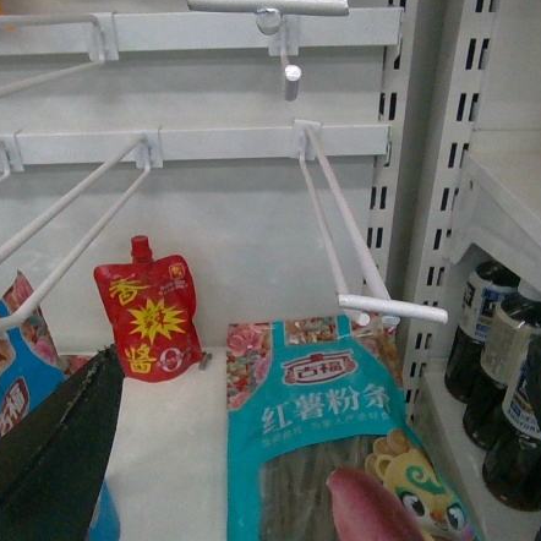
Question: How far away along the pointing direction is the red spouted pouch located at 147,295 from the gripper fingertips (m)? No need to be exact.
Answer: 0.36

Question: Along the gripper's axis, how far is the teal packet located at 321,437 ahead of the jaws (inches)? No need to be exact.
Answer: 9

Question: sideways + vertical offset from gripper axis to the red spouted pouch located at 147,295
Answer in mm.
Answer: left 143, then down 229

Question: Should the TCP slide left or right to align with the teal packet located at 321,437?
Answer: right

